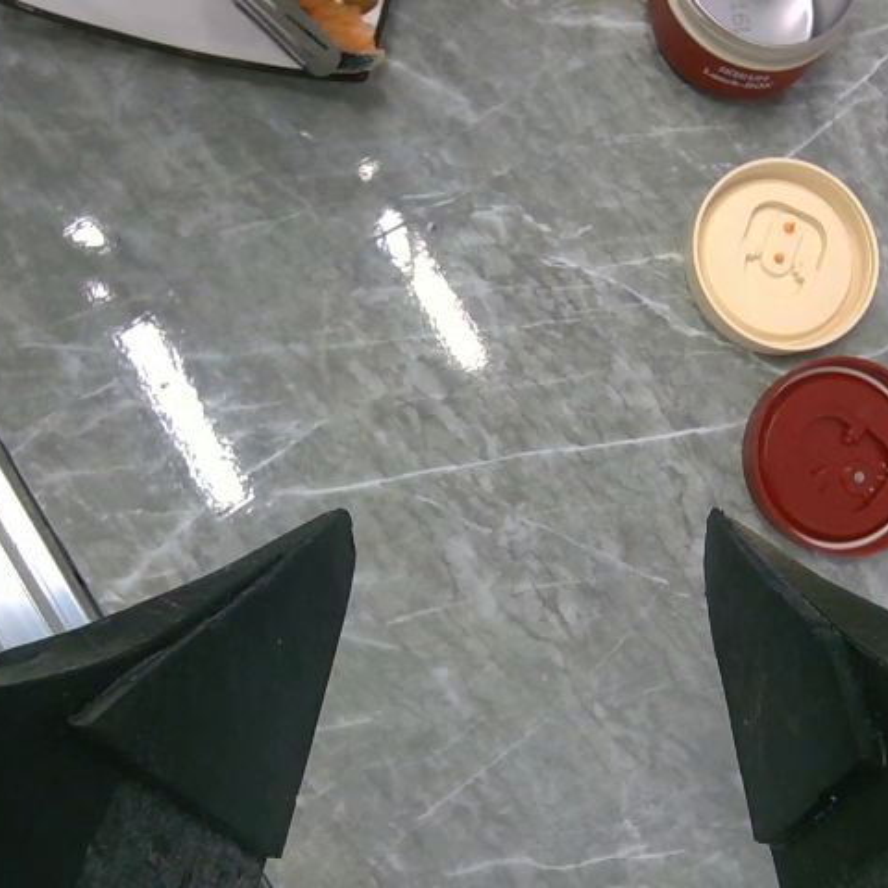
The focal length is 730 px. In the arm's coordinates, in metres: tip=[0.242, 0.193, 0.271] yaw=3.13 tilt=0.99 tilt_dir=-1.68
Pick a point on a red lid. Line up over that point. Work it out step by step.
Red lid: pixel (838, 444)
Where the gripper would land: (482, 521)
Gap right in the picture ≈ 0.213 m
Gap up in the picture ≈ 0.044 m
Picture right, in the arm's axes = (cos(yaw), sin(yaw)) = (cos(3.13), sin(3.13)) = (-1.000, 0.012)
Picture up, in the arm's axes = (-sin(yaw), cos(yaw)) = (-0.012, -1.000)
Move = gap right × picture right + gap up × picture up = 0.213 × (-1.000, 0.012) + 0.044 × (-0.012, -1.000) = (-0.214, -0.041) m
New position = tip + move = (0.242, 0.193) + (-0.214, -0.041) = (0.028, 0.152) m
Distance to move = √((-0.214)² + (-0.041)²) = 0.218 m
Lined up before the move (within 0.02 m)? 0.218 ≥ 0.02, so no
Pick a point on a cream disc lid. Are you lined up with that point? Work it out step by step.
Cream disc lid: pixel (781, 263)
Where the gripper would land: (482, 521)
Gap right in the picture ≈ 0.180 m
Gap up in the picture ≈ 0.155 m
Picture right, in the arm's axes = (cos(yaw), sin(yaw)) = (cos(3.13), sin(3.13)) = (-1.000, 0.012)
Picture up, in the arm's axes = (-sin(yaw), cos(yaw)) = (-0.012, -1.000)
Move = gap right × picture right + gap up × picture up = 0.180 × (-1.000, 0.012) + 0.155 × (-0.012, -1.000) = (-0.182, -0.153) m
New position = tip + move = (0.242, 0.193) + (-0.182, -0.153) = (0.060, 0.040) m
Distance to move = √((-0.182)² + (-0.153)²) = 0.238 m
Lined up (within 0.02 m)? 0.238 ≥ 0.02, so no
